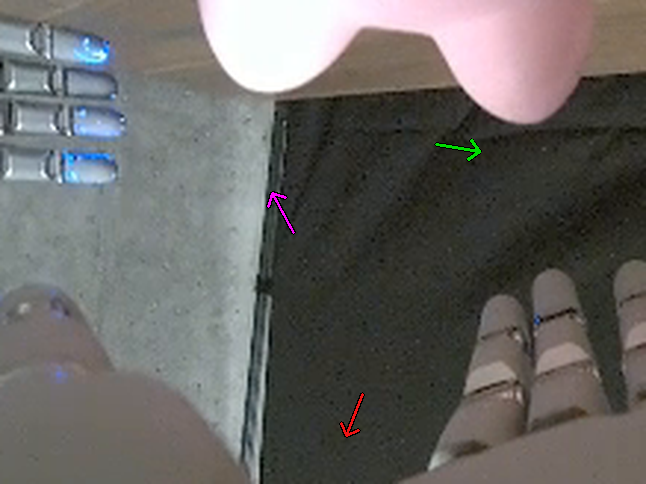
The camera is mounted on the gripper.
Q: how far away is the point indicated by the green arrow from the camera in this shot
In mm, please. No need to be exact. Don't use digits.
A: Seven hundred thirty-seven millimetres
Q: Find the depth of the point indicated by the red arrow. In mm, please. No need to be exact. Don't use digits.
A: Nine hundred one millimetres
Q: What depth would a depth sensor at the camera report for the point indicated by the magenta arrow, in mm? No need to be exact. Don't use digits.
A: One thousand seventy-nine millimetres
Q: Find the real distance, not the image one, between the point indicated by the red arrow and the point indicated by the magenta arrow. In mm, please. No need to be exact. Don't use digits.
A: Three hundred seventy-five millimetres
